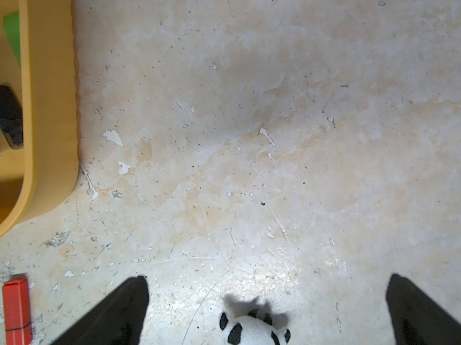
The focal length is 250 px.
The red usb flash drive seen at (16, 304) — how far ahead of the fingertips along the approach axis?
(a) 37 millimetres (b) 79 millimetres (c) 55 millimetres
(b)

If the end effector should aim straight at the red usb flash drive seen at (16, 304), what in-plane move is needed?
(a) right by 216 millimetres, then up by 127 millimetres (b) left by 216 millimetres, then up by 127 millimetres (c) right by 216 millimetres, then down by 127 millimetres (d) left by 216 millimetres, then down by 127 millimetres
(d)

